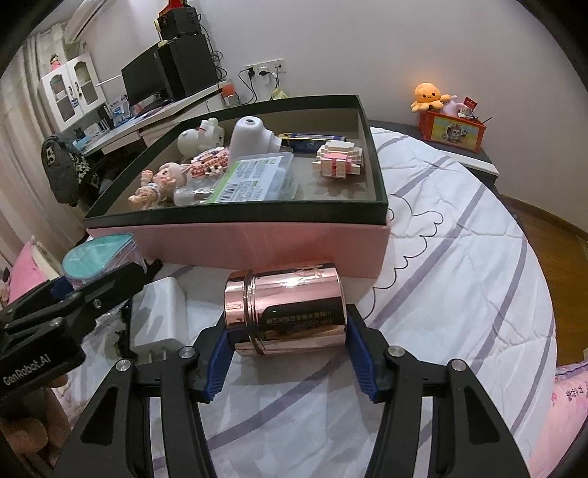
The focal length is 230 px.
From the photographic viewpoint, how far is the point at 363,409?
8.9cm

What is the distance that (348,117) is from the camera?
0.824 ft

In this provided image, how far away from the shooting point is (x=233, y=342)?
0.301 feet

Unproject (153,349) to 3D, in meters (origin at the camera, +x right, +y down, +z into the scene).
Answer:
(-0.087, 0.062, 0.116)

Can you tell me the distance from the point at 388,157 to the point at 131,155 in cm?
198.6

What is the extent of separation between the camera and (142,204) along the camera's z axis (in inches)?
7.53

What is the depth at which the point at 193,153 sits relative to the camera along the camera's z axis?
28.5cm

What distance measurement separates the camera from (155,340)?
113 millimetres

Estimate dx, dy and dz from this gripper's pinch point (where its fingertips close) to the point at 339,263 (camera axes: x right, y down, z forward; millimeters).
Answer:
(28, -30, 2)

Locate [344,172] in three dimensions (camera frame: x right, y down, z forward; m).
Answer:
(0.047, -0.067, 0.180)

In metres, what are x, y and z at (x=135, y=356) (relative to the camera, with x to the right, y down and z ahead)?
(-0.110, 0.074, 0.122)

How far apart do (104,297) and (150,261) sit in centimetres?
10.4

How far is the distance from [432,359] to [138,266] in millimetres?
174

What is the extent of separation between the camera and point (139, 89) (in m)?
1.012

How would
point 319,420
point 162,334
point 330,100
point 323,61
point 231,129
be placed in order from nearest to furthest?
point 319,420 < point 162,334 < point 330,100 < point 231,129 < point 323,61

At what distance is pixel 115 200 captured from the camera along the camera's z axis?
0.205 meters

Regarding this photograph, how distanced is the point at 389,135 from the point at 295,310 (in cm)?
27.7

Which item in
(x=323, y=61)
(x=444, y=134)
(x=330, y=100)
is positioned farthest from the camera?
(x=323, y=61)

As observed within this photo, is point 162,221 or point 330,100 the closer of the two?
point 162,221

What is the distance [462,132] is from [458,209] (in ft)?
3.327

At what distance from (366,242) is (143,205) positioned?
209 millimetres

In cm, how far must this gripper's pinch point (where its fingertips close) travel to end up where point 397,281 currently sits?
6.9

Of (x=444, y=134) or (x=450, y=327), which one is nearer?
(x=450, y=327)

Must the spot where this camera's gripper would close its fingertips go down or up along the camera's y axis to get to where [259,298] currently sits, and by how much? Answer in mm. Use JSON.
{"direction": "up", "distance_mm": 18}

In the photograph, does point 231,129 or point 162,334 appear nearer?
point 162,334

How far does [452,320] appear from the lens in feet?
0.348

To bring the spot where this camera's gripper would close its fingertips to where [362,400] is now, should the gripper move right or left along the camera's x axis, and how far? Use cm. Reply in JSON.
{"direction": "right", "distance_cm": 3.6}
